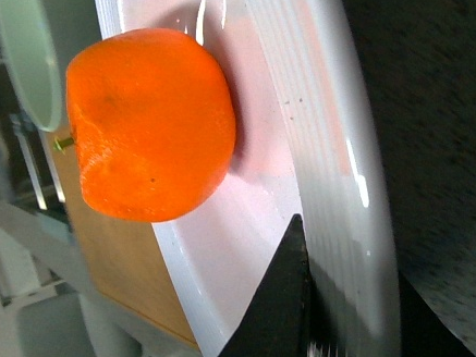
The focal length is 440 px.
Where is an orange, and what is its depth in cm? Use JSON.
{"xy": [151, 118], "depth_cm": 14.0}
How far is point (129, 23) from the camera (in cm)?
21.6
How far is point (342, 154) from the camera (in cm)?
6.0
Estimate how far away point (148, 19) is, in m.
0.198
